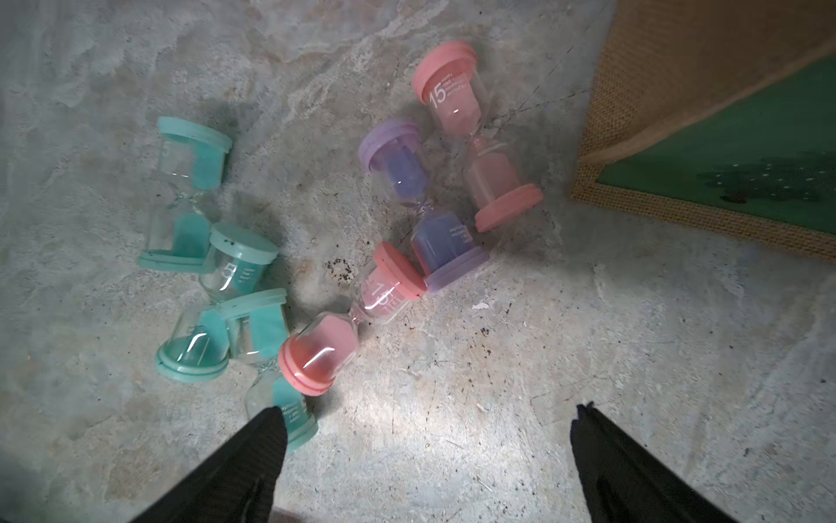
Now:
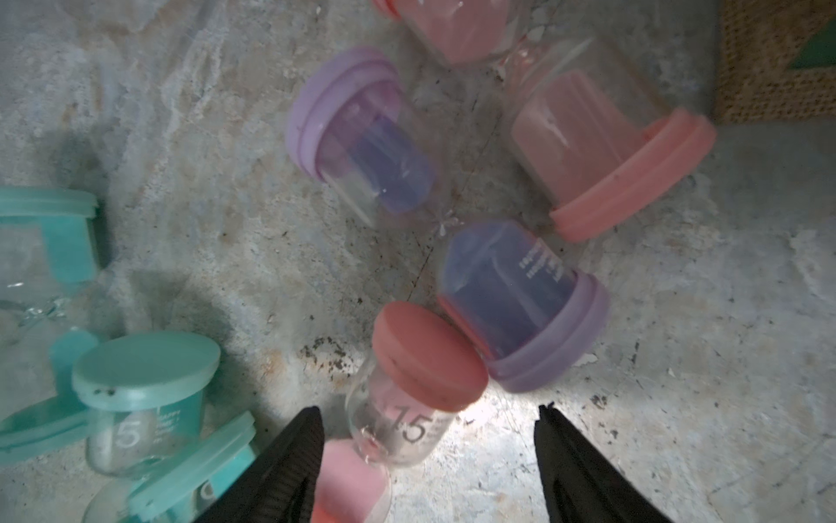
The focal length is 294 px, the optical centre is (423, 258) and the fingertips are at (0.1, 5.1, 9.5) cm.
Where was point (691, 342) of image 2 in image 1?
[538, 309]
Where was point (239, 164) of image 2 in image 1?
[321, 149]
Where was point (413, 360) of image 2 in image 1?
[391, 261]
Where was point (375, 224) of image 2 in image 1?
[388, 201]
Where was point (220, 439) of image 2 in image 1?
[269, 293]
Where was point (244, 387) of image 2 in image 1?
[283, 277]
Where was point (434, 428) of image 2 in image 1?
[395, 300]
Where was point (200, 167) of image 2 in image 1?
[298, 144]
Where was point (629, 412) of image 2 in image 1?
[499, 341]
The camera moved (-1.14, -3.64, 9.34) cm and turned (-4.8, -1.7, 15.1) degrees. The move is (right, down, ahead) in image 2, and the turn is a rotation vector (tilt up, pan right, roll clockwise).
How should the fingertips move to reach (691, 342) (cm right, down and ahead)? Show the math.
Match in image 1: (538, 309)
Lens distortion: small
With the camera's turn undone = (538, 309) rotated by (4.8, 1.7, -15.1) degrees = (553, 252)
Disparity in x = 553 - 691 = -138 px
Pixels from centre = 553 - 423 = 130 px
Depth = (focal length * move right - pixels from centre * move ahead) / disparity = (294 * (-1.14) - 130 * 9.34) / (-138) = (-335.16 - 1214.2) / (-138) = -1549.36 / (-138) = 11.2 cm
Right of the camera: about 10.3 cm
Down from the camera: about 3.0 cm
Offset = (right, down, depth) - fingertips = (10.3, 3.0, 11.2) - (0.1, 5.1, 9.5) = (10.2, -2.1, 1.7) cm
Between the fingers? no
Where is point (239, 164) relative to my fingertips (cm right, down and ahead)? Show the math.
Match in image 1: (321, 149)
Lens distortion: small, but non-square pixels can throw off triangulation
Depth: about 13.0 cm
Right of the camera: about -8.2 cm
Down from the camera: about -3.9 cm
Offset = (right, down, depth) - fingertips = (-8.2, -3.9, 13.0) - (0.1, 5.1, 9.5) = (-8.3, -9.0, 3.5) cm
Between the fingers? no
